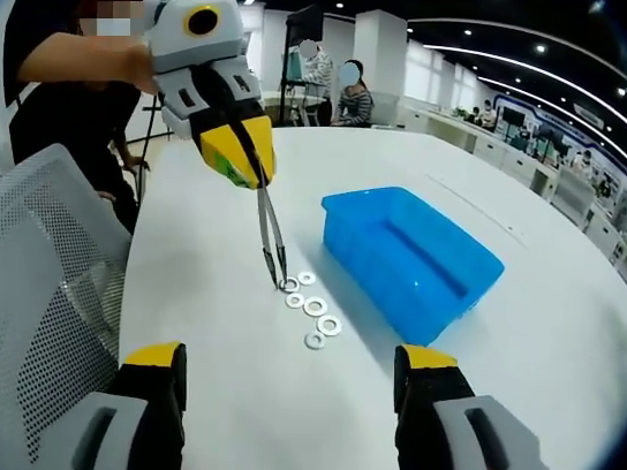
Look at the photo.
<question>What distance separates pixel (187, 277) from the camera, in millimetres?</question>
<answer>202 millimetres</answer>
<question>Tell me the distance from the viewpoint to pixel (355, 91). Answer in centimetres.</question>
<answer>196.7 centimetres</answer>
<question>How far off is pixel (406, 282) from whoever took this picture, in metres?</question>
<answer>0.160 metres</answer>
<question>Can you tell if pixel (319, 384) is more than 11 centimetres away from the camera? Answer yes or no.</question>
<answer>yes</answer>
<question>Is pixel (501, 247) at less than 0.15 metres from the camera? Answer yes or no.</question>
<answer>no</answer>
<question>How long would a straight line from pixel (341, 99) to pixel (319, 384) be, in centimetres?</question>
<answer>241.9 centimetres</answer>
